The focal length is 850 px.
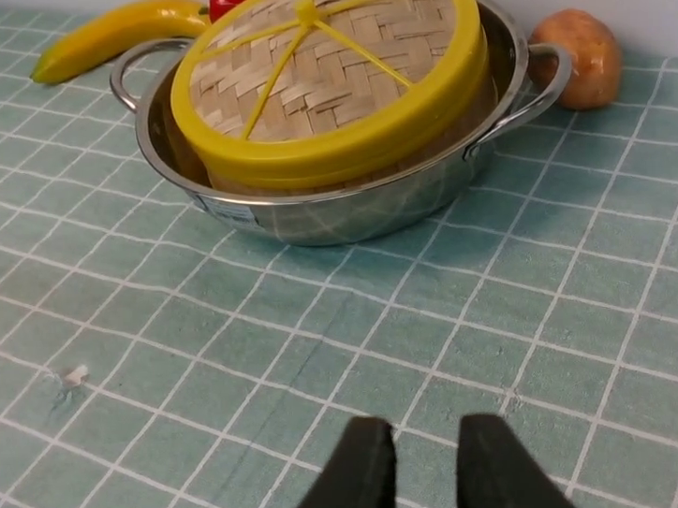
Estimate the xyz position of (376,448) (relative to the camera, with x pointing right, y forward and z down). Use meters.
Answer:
(0.005, 0.103, 0.024)

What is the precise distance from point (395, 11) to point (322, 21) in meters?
0.050

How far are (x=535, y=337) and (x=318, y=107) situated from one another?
19.6 cm

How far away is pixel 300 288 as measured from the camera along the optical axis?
0.560 meters

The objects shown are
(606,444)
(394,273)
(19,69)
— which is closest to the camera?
(606,444)

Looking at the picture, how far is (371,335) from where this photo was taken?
51.4 centimetres

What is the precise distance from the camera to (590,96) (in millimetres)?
601

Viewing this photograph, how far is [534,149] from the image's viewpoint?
1.990ft

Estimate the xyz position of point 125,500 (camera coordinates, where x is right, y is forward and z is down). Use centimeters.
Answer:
(-11.6, 47.2, 13.4)

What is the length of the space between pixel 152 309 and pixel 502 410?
0.828 feet

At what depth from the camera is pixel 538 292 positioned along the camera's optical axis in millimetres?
507

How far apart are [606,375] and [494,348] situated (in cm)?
6.4

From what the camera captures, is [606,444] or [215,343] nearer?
[606,444]

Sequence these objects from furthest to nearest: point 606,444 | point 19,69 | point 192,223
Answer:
point 19,69
point 192,223
point 606,444

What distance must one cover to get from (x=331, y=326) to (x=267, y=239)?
10.4cm

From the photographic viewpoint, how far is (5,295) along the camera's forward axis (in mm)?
629

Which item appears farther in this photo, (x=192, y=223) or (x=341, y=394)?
(x=192, y=223)

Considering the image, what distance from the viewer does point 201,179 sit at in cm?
59.2

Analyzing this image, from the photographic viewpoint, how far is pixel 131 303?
1.932ft

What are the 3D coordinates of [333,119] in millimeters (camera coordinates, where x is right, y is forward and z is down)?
(-3, 527, -84)

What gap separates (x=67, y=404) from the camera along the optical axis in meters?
0.534

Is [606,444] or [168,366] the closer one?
[606,444]

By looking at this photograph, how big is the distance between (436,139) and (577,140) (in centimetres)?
12.9
